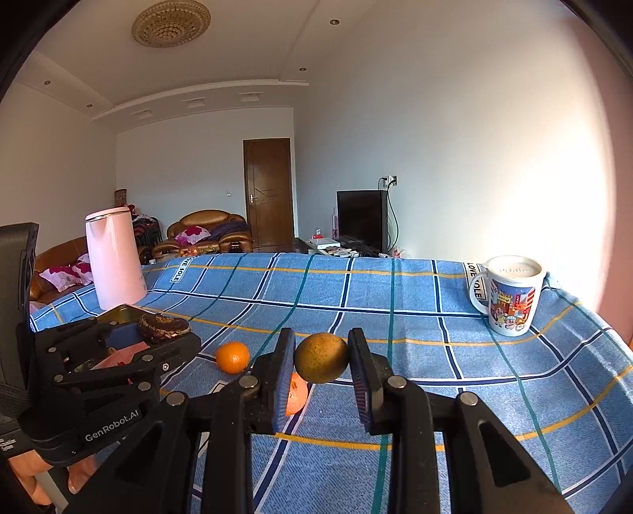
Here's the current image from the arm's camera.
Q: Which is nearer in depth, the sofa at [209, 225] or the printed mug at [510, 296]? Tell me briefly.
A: It's the printed mug.
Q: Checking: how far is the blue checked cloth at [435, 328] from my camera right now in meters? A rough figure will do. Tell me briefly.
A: Estimated at 0.3 m.
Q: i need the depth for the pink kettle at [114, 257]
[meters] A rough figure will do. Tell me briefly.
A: About 0.4 m from the camera.
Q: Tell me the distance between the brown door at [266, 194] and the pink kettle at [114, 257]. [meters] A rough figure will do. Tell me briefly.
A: Roughly 4.2 m.
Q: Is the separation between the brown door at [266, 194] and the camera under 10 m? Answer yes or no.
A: yes
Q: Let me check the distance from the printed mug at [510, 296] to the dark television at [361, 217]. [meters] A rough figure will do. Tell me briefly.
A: Roughly 1.6 m in a straight line.
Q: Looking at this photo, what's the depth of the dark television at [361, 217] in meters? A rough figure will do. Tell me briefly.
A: Depth: 1.8 m.
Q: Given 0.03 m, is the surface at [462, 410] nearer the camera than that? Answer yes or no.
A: no
